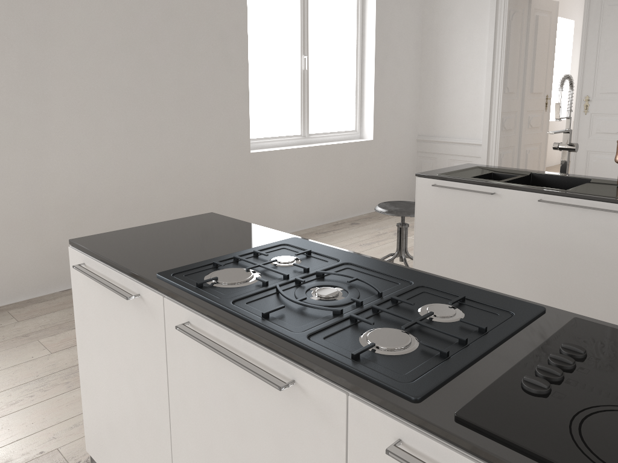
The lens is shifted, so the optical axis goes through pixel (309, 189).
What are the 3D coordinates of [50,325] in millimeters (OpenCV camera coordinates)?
(-1537, 813, 3178)

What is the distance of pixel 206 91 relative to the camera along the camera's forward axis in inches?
172

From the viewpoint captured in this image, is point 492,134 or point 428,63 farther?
point 428,63

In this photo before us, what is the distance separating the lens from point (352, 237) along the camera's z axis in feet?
16.5

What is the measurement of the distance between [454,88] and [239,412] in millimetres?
5574

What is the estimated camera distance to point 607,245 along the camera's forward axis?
2484 mm

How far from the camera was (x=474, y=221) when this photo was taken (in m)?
2.96

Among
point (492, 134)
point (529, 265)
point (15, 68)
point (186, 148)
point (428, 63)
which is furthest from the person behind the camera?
point (428, 63)

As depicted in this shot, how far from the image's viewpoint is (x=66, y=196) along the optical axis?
12.1ft

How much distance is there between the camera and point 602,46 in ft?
18.1

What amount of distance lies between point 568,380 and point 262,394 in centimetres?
58

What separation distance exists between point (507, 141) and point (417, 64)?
139 centimetres

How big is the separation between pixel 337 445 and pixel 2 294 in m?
3.26

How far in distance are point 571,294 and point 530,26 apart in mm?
4336

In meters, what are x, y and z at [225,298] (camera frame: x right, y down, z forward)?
(-0.20, 0.26, 1.27)

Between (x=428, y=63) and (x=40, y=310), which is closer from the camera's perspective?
(x=40, y=310)

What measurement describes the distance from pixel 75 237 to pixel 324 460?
10.7 feet

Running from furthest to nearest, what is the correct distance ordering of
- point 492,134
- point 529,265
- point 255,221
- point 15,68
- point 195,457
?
point 492,134
point 255,221
point 15,68
point 529,265
point 195,457

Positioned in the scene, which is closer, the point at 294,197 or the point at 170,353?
the point at 170,353

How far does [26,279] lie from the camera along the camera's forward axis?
3.58 m

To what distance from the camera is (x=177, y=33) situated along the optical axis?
4120 millimetres

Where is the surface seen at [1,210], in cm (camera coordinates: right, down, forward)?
(-197, 14, 341)

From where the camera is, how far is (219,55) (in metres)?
4.41
